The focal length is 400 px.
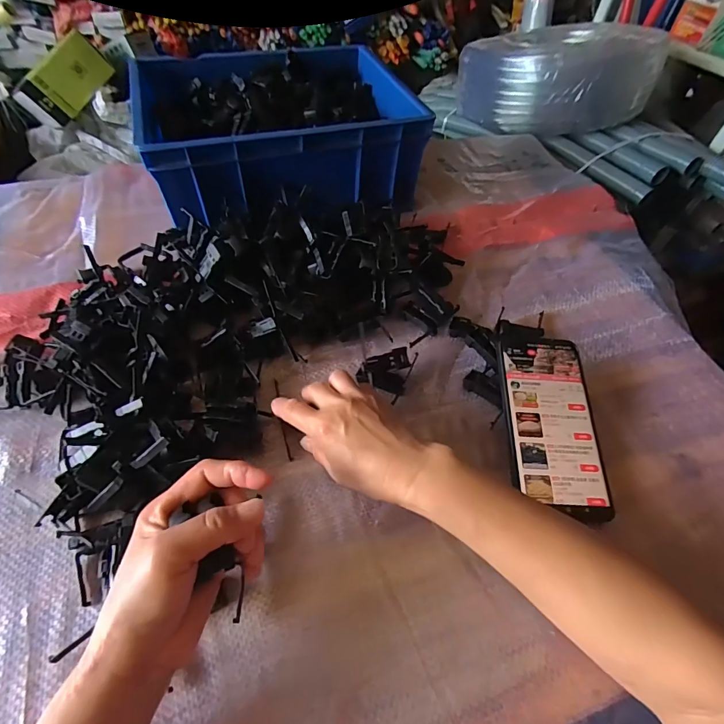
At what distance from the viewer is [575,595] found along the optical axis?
24.1 cm

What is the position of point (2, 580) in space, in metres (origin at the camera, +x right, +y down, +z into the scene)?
(-0.252, 0.153, 0.282)

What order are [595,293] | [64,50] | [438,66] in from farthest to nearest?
[438,66], [64,50], [595,293]

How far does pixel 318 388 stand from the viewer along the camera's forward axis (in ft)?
1.11

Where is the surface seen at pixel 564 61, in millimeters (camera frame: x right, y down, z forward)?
(332, -492, 660)

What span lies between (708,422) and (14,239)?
2.617 ft

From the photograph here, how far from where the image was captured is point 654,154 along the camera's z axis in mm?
681

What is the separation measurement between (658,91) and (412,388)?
1.18m

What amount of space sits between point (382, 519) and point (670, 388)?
12.84 inches

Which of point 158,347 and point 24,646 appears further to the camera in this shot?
point 158,347

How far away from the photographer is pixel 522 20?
1514 mm

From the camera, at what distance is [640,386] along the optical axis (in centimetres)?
41.1

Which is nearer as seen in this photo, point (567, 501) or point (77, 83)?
point (567, 501)

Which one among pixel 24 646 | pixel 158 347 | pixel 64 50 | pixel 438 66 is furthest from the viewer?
pixel 438 66

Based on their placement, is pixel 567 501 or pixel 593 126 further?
pixel 593 126

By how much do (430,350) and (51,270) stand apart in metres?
0.45

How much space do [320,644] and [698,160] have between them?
867 millimetres

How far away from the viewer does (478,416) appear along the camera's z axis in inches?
15.12

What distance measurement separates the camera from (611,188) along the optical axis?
691 mm

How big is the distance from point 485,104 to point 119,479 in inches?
35.49

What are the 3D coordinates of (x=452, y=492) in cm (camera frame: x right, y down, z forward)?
(5.9, 8.5, 26.2)

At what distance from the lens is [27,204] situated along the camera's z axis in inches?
21.11

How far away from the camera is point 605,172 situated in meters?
0.70
